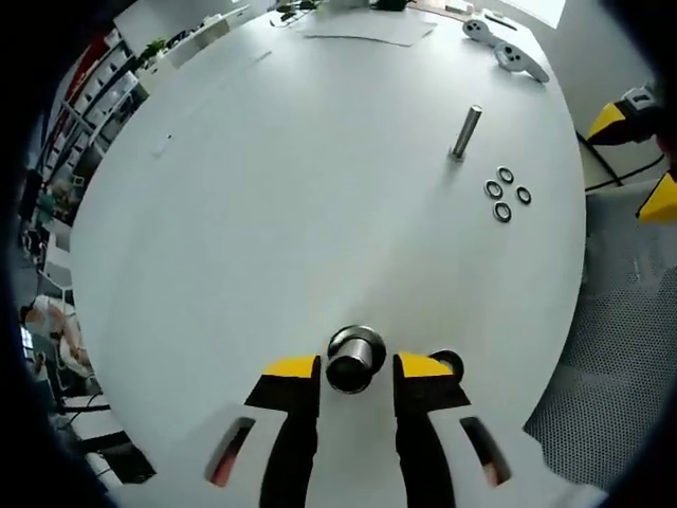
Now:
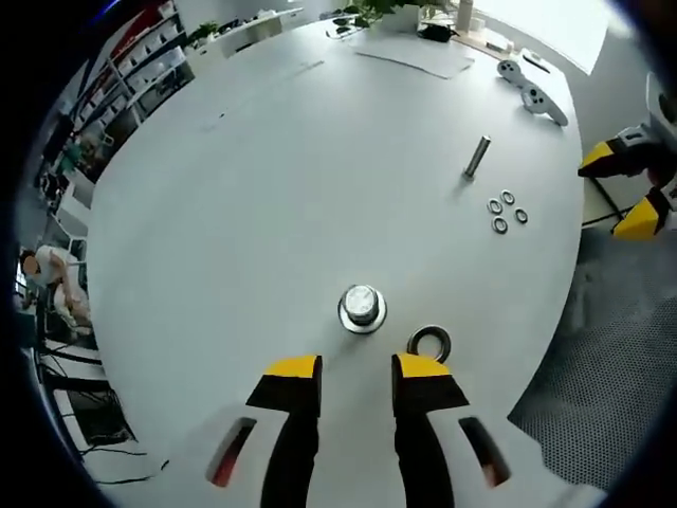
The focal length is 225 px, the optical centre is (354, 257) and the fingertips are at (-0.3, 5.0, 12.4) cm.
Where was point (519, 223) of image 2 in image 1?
[523, 204]
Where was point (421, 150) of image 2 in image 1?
[396, 133]
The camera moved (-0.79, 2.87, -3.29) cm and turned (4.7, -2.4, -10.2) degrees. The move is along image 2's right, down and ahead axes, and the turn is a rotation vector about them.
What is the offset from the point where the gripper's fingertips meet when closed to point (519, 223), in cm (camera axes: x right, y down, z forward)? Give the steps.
Same point in image 1: (523, 204)
Lens distortion: noticeable, but triangulation still works here
Corrected for the turn = (523, 204) rotated by (-4.7, 2.4, 10.2) degrees = (542, 254)
Parallax in y = 254 − 223 = 31 px
Pixels from centre = 254 − 257 = -3 px
Depth = (focal length × move down − pixels from centre × move ahead) / parallax = (225 × 2.87 − (-3) × (-3.29)) / 31 = (645.75 − 9.87) / 31 = 635.88 / 31 = 20.5 cm
Right of the camera ≈ 19.1 cm
Down from the camera ≈ -3.8 cm
From the fingertips = (right, down, depth) − fingertips = (19.1, -3.8, 20.5) − (-0.3, 5.0, 12.4) = (19.4, -8.8, 8.1) cm
Between the fingers? no
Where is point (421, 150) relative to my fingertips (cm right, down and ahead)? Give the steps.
Same point in image 1: (396, 133)
Lens distortion: noticeable, but triangulation still works here
Corrected for the turn = (396, 133) rotated by (-4.7, 2.4, 10.2) degrees = (423, 165)
Parallax in y = 165 − 150 = 15 px
Pixels from centre = 165 − 257 = -92 px
Depth = (focal length × move down − pixels from centre × move ahead) / parallax = (225 × 2.87 − (-92) × (-3.29)) / 15 = (645.75 − 302.68) / 15 = 343.07 / 15 = 22.9 cm
Right of the camera ≈ 7.7 cm
Down from the camera ≈ -12.2 cm
From the fingertips = (right, down, depth) − fingertips = (7.7, -12.2, 22.9) − (-0.3, 5.0, 12.4) = (8.0, -17.2, 10.5) cm
Between the fingers? no
